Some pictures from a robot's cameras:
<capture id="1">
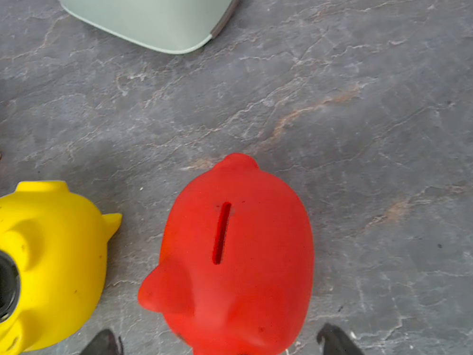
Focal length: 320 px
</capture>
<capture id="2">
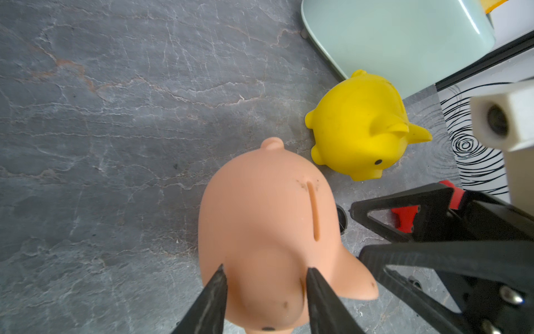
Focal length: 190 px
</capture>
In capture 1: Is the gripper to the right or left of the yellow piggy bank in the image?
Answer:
right
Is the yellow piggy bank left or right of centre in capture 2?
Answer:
right
